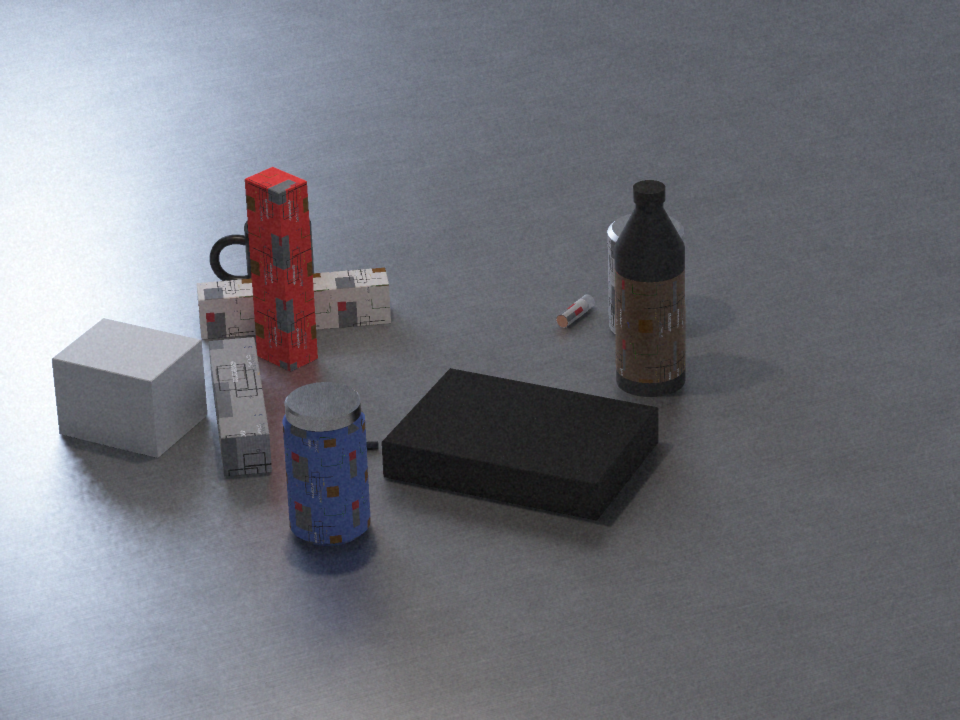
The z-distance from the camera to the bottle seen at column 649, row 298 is 312 centimeters.
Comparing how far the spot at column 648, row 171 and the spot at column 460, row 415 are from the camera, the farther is the spot at column 648, row 171.
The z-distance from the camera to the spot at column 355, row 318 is 331 centimeters.
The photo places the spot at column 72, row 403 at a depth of 311 centimeters.
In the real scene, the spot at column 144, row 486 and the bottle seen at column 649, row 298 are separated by 50 centimeters, point to point.
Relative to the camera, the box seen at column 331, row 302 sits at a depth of 329 centimeters.
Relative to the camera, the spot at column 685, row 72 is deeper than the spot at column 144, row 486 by 78 centimeters.
